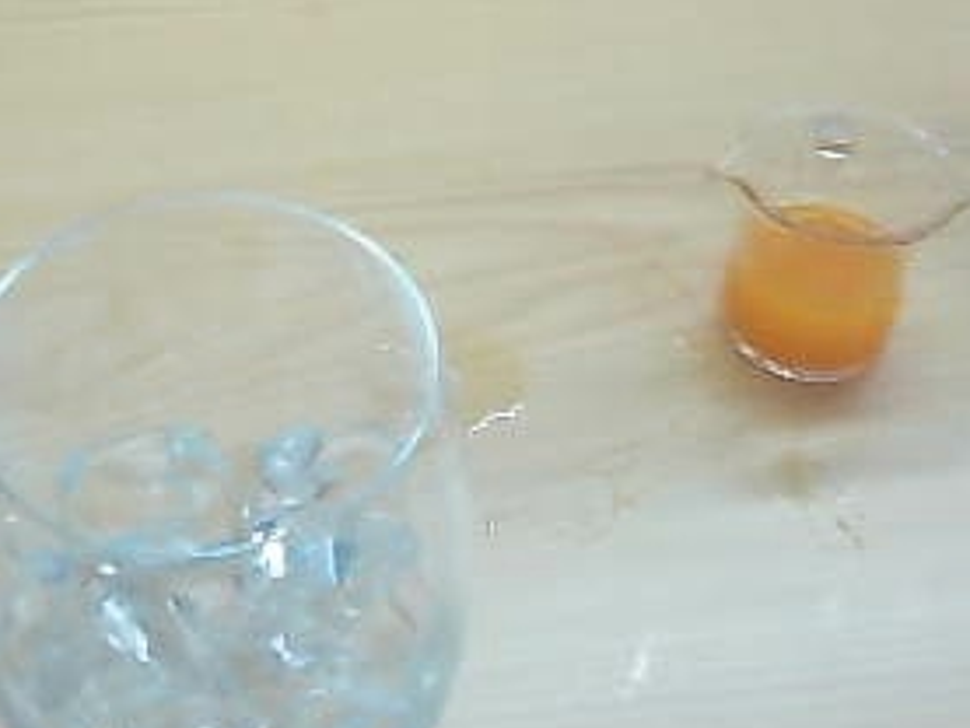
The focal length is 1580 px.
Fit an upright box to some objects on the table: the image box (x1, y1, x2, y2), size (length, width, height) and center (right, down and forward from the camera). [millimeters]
1. small glass beaker: [718, 108, 970, 382], [131, 72, 48], [106, -57, 509] mm

